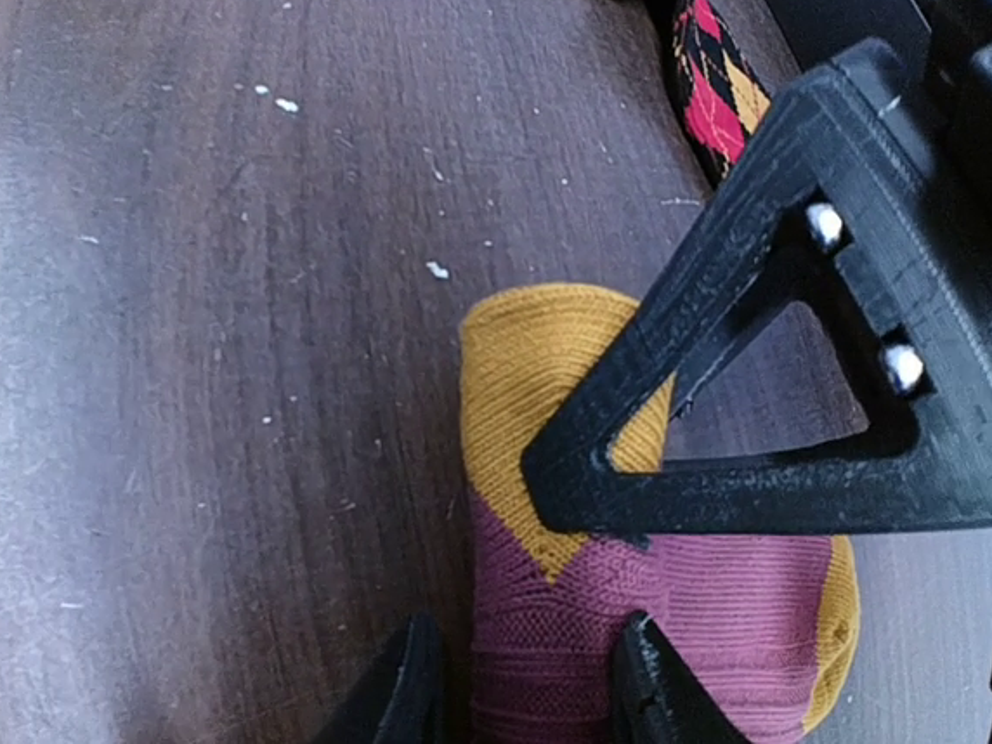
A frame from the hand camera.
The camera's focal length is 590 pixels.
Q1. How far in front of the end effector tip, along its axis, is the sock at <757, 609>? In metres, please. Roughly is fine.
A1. 0.03m

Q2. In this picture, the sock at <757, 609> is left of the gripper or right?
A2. Right

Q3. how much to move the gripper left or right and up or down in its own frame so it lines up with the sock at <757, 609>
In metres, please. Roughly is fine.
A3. Right 0.06m / down 0.04m

